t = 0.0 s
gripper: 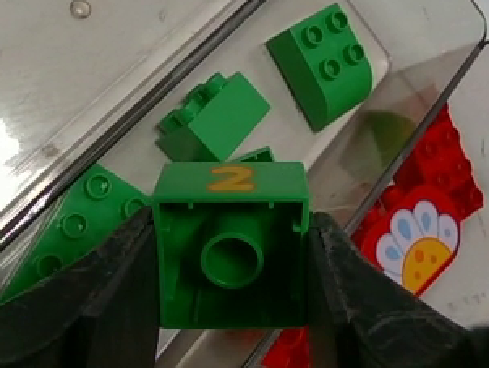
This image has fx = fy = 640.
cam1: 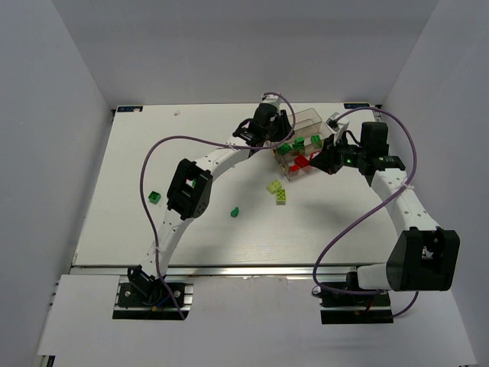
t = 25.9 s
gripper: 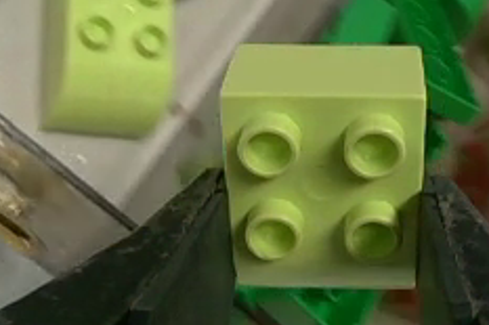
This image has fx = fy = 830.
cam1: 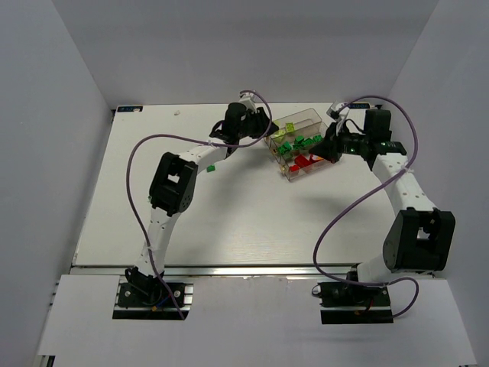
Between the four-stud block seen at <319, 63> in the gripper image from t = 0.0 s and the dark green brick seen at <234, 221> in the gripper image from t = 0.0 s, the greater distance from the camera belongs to the four-stud block.
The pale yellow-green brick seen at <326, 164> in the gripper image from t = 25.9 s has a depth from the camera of 13 cm.
